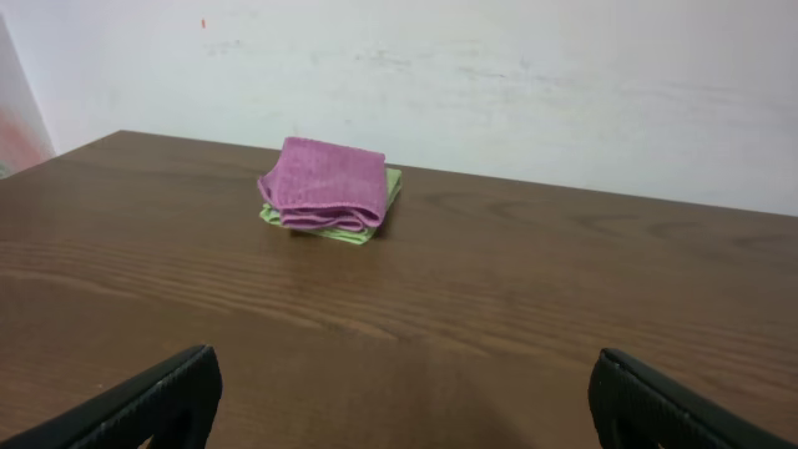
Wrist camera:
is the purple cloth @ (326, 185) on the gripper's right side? no
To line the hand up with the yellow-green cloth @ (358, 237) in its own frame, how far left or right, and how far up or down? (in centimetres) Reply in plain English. To center the yellow-green cloth @ (358, 237) on the tool axis, the gripper moves 4.8 cm left and 13.2 cm down.
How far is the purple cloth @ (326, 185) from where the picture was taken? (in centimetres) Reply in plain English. Somewhere near 42.4 cm.
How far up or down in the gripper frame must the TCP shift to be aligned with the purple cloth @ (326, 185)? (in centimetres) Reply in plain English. The up/down offset of the purple cloth @ (326, 185) from the tool axis, in the end effector's frame, is 7.6 cm down.
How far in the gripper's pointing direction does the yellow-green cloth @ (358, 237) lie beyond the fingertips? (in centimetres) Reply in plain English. 31.7 cm ahead.
